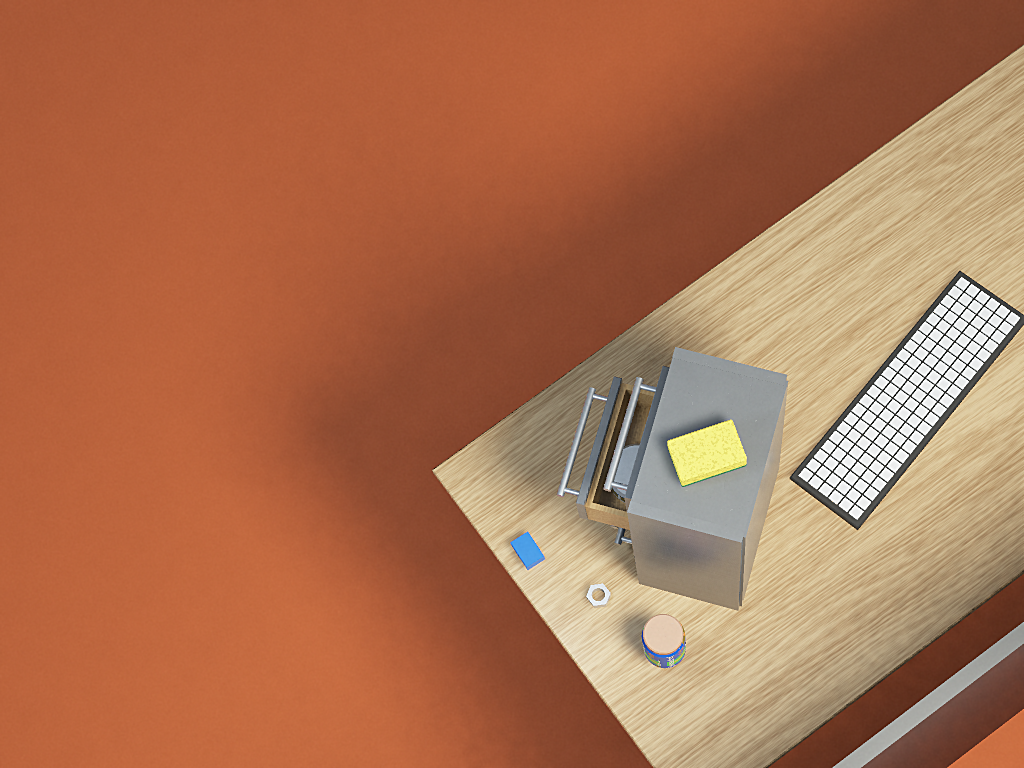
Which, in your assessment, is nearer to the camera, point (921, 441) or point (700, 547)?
point (700, 547)

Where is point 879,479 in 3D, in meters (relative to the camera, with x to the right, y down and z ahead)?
(0.560, 0.145, 3.000)

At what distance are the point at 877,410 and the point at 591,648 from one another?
22.56 inches

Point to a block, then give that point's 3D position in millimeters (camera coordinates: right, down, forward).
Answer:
(527, 550), at (24, 255, 3012)

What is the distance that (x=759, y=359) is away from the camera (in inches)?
122.01

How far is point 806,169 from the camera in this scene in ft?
13.502

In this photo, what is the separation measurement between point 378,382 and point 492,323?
0.265 meters

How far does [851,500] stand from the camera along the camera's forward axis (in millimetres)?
2996

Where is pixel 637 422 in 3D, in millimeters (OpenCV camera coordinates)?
(182, 56, 2856)

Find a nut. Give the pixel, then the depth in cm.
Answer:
[595,589], 299.3 cm

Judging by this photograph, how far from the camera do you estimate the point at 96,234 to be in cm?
422.8

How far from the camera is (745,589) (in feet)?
9.676

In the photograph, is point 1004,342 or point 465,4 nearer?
point 1004,342

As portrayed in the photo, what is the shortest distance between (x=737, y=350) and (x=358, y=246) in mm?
1274

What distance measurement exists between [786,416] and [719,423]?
48.4 cm

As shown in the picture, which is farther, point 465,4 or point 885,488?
point 465,4

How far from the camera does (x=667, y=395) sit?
2.657 meters

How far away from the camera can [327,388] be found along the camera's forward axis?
4.062m

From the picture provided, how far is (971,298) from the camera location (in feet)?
10.103
